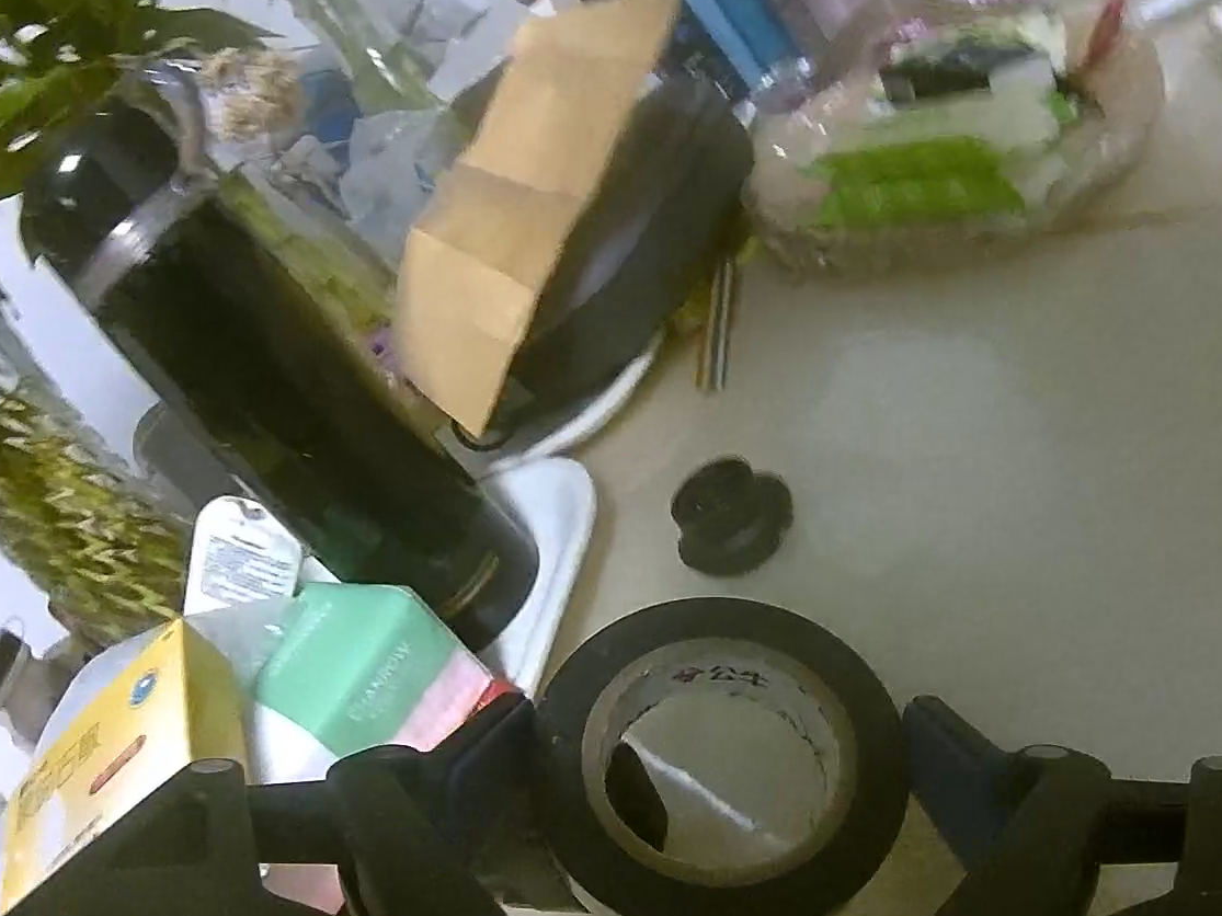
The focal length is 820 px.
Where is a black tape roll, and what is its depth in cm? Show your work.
Pixel: (723, 645)
Endpoints: (539, 765), (906, 765)
Span in pixels = 906 − 539 = 367 px
True span ≈ 6.4 cm
Depth = focal length × true span / span in pixels = 820 × 6.4 / 367 = 14.3 cm
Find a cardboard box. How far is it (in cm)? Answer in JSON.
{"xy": [175, 700], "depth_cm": 19.8}
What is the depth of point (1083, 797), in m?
0.083
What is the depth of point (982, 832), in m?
0.106
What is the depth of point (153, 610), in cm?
29.9
